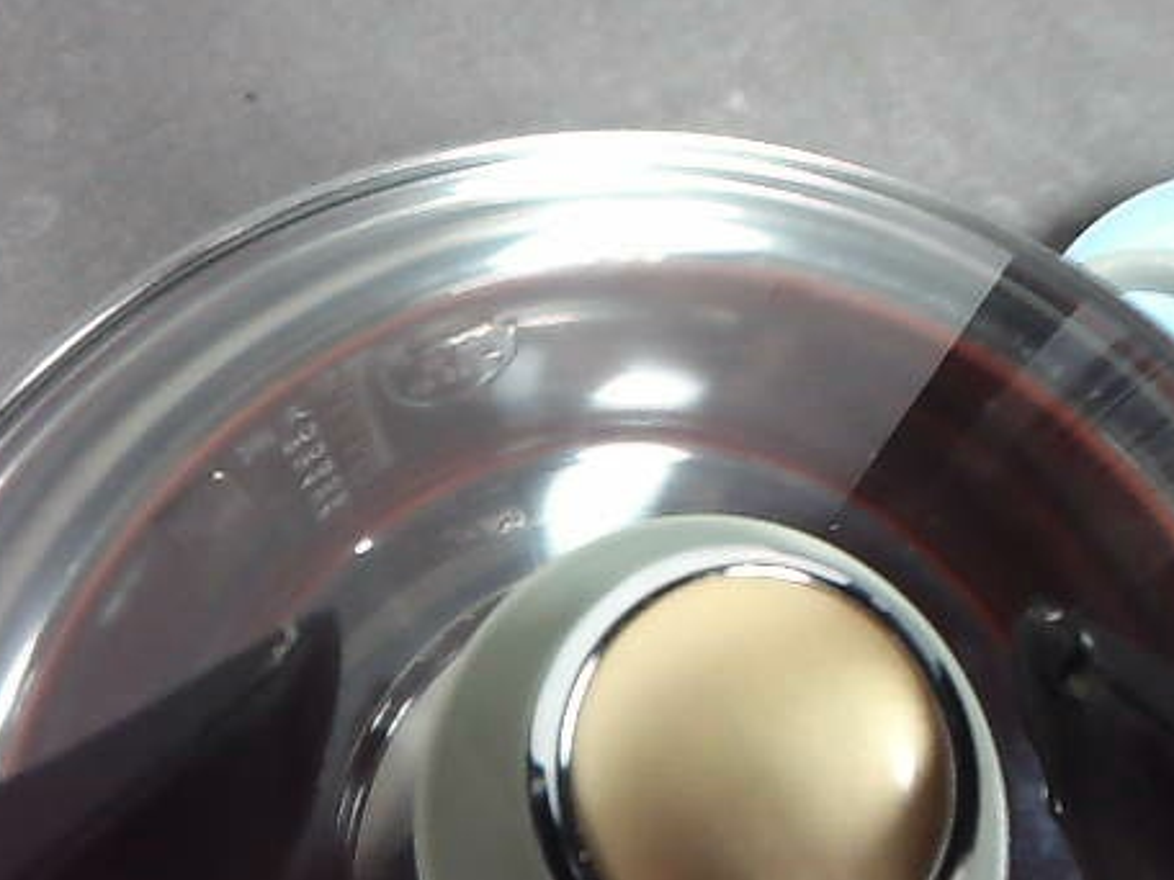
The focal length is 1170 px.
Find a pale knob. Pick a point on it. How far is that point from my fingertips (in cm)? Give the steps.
Where the fingertips would meet: at (680, 643), depth ≈ 13.3 cm
Pale knob: at (760, 755), depth ≈ 12.1 cm
Forward = object depth − fingertip depth = 12.1 − 13.3 = -1.2 cm
Right of the fingertips ≈ 0.8 cm
Down from the fingertips ≈ 0.9 cm
Total distance = √(forward² + right² + down²) = √((-1.2)² + 0.8² + 0.9²) = 1.7 cm
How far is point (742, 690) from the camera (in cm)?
12.4
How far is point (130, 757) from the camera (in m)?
0.095
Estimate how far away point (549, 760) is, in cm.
12.1
